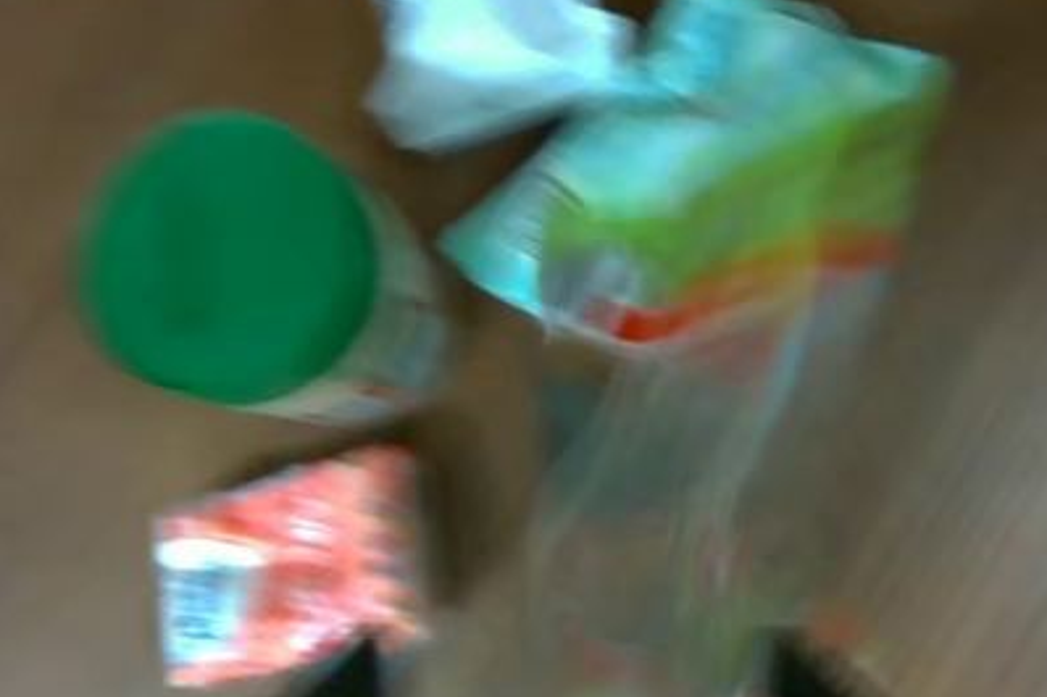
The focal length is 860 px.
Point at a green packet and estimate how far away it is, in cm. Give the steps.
Location: (722, 185)
Edges: (595, 337), (841, 28)
Apparent size = √((841 − 595)² + (337 − 28)²) = 395 px
True size ≈ 11.6 cm
Depth = focal length × true size / apparent size = 860 × 11.6 / 395 = 25.3 cm
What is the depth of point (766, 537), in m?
0.245
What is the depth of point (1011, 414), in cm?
24.1
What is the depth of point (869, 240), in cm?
25.2
